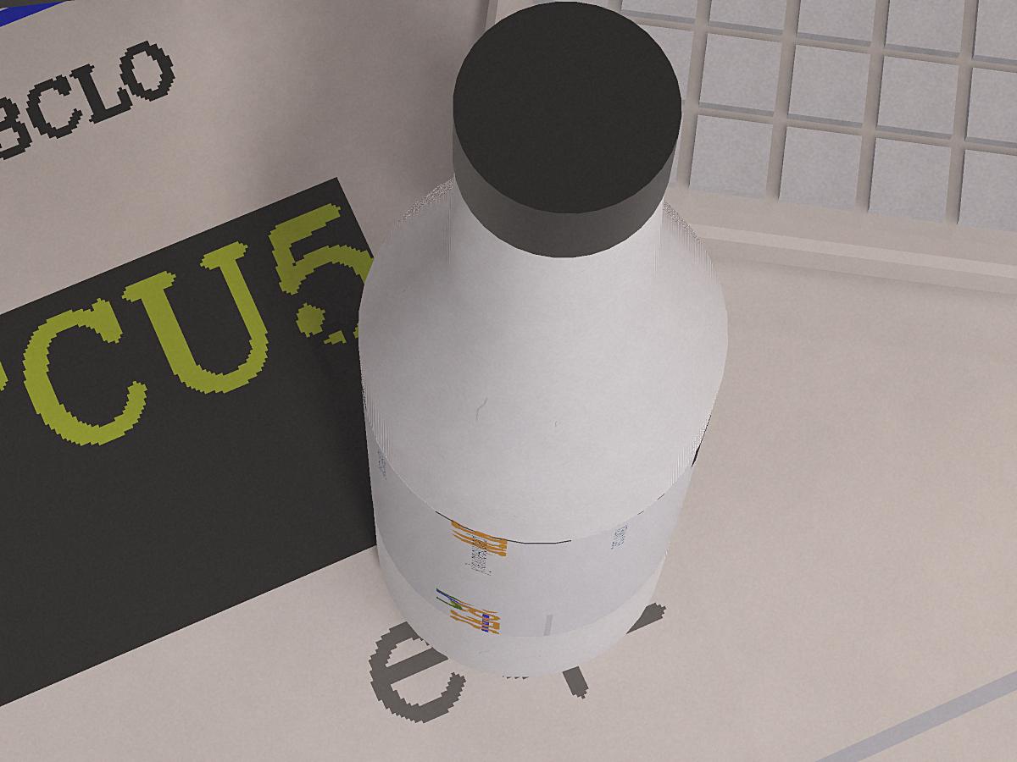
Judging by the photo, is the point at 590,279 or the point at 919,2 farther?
the point at 919,2

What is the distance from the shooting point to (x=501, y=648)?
55.8 cm

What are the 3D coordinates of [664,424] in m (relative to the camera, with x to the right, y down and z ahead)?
(0.024, 0.007, 0.447)

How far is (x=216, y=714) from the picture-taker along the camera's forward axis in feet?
1.91

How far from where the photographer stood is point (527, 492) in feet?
1.47

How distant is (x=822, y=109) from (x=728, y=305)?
0.151 feet

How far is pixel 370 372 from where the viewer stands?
456 mm

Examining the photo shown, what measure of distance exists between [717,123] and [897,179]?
4.0 centimetres

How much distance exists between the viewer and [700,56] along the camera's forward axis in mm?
611

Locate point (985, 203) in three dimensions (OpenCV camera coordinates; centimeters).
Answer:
(10.0, -3.7, 59.9)

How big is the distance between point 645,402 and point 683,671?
0.517ft

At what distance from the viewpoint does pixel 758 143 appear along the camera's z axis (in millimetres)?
602

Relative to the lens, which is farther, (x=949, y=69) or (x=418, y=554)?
(x=949, y=69)

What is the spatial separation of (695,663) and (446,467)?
0.15 meters

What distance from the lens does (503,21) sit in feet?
1.23

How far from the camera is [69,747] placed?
578 millimetres

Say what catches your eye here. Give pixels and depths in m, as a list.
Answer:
- bottle (541, 351): 0.420 m

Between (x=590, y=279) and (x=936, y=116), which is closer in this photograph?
(x=590, y=279)
